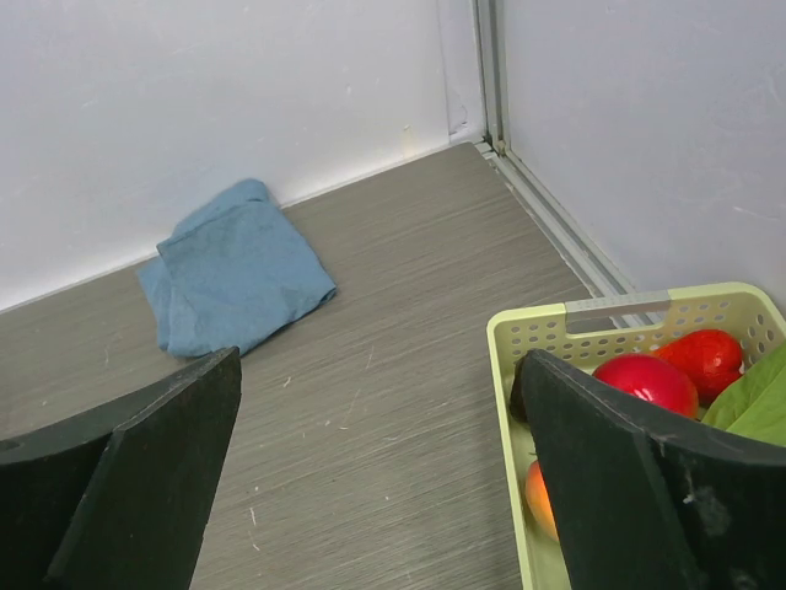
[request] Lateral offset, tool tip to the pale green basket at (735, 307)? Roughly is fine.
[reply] 27 cm to the right
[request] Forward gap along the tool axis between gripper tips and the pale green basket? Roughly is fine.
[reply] 15 cm
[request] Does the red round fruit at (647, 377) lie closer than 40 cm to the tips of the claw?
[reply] Yes
